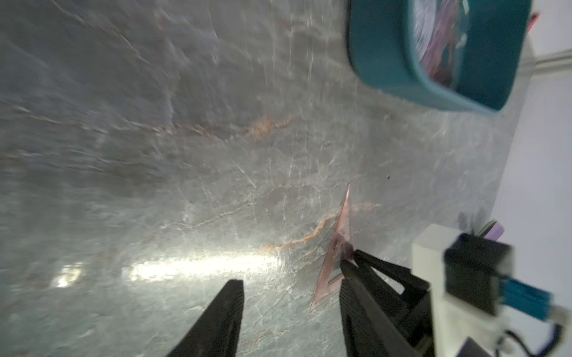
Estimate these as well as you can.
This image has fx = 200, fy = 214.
**Compute the distance between the fingertips and the brown triangle at (340,250). Report lengths in cm. Digits only.**
15.5

